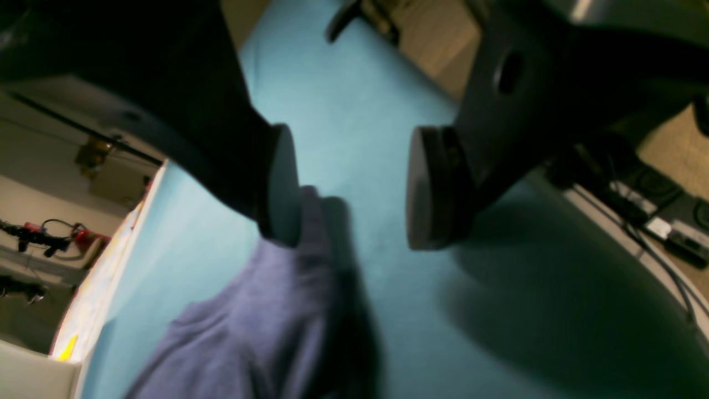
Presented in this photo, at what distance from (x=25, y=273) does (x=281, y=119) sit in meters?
1.662

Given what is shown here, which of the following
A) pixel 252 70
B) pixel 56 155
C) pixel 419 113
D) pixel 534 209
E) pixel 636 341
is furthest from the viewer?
pixel 56 155

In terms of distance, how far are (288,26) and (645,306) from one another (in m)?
0.558

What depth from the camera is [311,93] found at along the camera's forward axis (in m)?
0.307

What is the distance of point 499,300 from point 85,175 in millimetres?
4382

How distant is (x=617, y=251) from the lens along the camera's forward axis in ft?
0.289

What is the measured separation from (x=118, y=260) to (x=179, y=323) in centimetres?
66.1

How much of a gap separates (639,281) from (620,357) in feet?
0.069

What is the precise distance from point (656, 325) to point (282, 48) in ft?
1.680

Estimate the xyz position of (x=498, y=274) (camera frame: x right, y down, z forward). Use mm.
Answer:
(52, 27, 106)

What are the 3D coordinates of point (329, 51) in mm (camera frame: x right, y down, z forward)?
(-27, -161, 320)

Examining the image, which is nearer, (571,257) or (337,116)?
(571,257)

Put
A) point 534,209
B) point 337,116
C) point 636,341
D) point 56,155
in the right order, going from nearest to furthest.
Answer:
1. point 636,341
2. point 534,209
3. point 337,116
4. point 56,155

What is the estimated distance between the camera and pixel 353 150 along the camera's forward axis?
20.7 centimetres

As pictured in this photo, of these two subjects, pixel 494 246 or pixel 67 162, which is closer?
pixel 494 246

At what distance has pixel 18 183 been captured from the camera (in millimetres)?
2808

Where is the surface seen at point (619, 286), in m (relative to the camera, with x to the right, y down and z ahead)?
(0.074, 0.024, 0.083)

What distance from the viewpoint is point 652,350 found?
0.072m

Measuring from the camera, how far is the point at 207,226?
36.0cm

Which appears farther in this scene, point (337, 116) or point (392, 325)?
point (337, 116)

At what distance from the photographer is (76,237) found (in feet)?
9.532

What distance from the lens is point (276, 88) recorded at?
40.0 centimetres

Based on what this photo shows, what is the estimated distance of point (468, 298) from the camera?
0.110 metres
